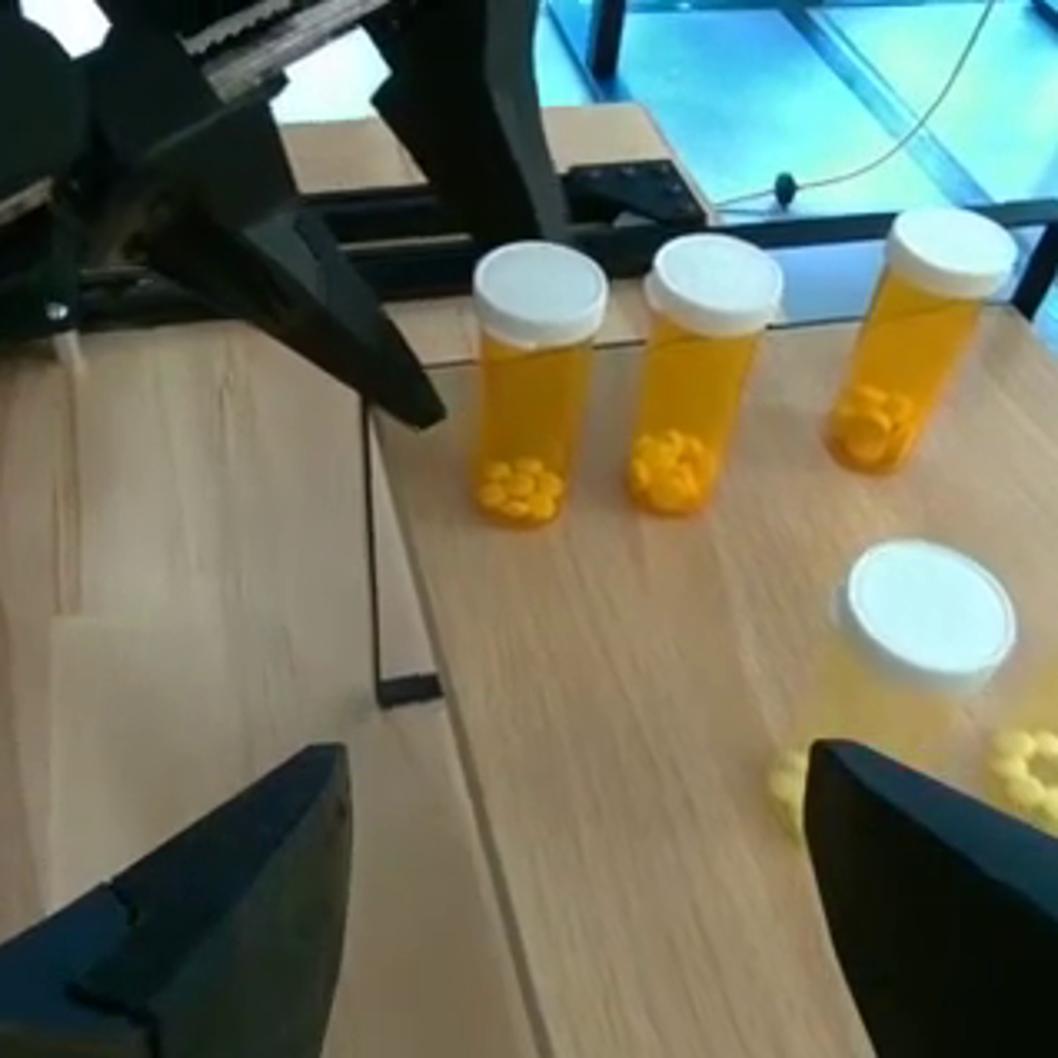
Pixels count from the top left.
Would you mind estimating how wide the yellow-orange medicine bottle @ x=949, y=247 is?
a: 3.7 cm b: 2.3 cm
b: 2.3 cm
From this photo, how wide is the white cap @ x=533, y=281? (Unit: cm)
2.6 cm
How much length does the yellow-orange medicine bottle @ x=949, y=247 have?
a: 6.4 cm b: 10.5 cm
a: 6.4 cm
